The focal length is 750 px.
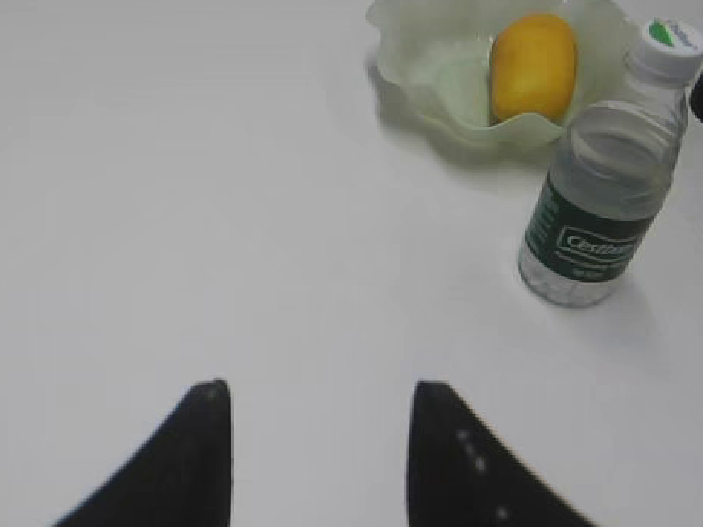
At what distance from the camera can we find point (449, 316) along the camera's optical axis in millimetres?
442

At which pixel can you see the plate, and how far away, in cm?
[425,0], 60.7 cm

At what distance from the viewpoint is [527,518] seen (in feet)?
0.268

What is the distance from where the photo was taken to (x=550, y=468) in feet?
1.271

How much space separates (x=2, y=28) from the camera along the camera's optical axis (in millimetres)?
584

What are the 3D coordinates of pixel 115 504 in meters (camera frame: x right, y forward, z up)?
(-0.026, 0.082, -0.026)

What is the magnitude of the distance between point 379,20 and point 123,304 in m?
0.292

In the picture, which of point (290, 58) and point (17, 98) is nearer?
point (17, 98)

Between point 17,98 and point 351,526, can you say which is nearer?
point 351,526

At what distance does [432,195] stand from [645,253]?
0.138 meters

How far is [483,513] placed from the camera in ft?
0.270

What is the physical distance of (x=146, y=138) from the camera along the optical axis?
1.692 feet

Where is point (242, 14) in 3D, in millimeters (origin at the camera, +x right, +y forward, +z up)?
(-93, 633, 213)

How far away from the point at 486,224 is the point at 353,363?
14.5 centimetres

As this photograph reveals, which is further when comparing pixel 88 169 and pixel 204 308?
pixel 88 169

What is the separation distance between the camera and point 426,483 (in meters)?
0.105

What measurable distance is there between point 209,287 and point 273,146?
0.134 m

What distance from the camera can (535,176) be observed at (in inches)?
20.96
